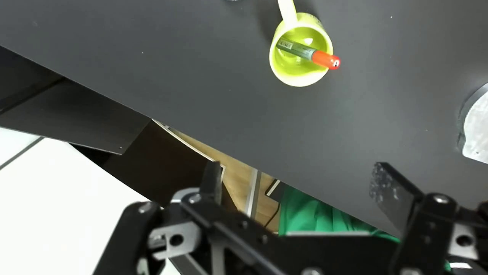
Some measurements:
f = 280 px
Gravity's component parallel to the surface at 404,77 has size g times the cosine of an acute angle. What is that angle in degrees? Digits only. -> 90
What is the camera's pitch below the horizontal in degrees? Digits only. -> 55
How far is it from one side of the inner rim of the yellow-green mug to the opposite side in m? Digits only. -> 0.081
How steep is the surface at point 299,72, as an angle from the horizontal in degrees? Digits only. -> 90
